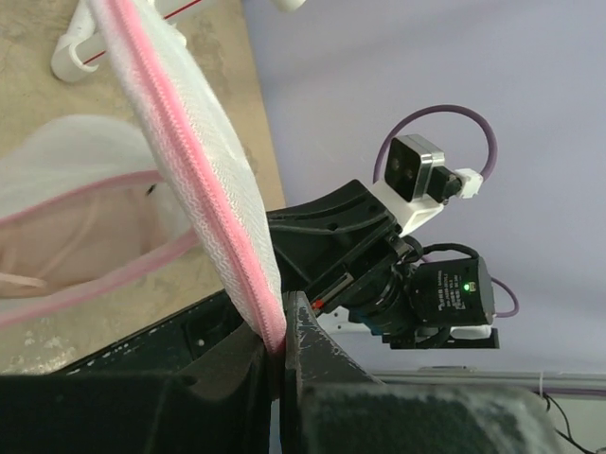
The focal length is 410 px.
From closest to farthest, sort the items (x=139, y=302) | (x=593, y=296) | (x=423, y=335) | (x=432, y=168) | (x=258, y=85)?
(x=432, y=168)
(x=423, y=335)
(x=139, y=302)
(x=593, y=296)
(x=258, y=85)

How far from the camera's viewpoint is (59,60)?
1.454ft

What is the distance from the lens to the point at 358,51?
771 millimetres

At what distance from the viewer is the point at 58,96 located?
463 millimetres

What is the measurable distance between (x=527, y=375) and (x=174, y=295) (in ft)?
2.06

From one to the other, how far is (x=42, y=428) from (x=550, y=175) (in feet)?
2.52

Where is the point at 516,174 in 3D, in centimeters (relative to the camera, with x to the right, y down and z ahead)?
(36.3, -8.9, 68.6)

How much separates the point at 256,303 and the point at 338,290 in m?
0.20

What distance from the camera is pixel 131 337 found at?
1.635ft

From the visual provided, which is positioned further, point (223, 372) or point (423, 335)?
point (423, 335)

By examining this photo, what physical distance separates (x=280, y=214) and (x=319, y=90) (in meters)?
0.60

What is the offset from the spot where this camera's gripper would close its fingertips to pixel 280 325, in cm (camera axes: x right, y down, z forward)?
(0.1, -0.2, -4.6)

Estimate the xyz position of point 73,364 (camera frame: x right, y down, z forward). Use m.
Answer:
(-0.246, 0.148, 0.434)

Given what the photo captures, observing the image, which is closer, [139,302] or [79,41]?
[79,41]

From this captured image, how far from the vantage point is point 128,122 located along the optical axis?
540mm

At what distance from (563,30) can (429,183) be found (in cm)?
52.0

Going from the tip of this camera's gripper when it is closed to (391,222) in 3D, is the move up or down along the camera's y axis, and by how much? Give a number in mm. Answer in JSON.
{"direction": "up", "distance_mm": 29}

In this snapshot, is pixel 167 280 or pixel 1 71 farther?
pixel 167 280

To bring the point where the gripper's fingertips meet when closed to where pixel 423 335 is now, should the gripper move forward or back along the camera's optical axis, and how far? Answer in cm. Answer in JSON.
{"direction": "forward", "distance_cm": 23.5}

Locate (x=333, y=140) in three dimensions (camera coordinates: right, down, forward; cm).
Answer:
(6.2, -17.5, 82.4)

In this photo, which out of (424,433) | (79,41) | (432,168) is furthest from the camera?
(79,41)

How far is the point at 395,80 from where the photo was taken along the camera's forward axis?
2.456 ft

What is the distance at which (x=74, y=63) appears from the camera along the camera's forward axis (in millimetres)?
435

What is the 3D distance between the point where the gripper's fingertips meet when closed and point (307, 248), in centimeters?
14.1

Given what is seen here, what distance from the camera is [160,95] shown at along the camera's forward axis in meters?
0.08

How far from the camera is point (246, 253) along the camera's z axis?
9.4 cm

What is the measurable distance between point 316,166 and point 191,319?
1.372 ft
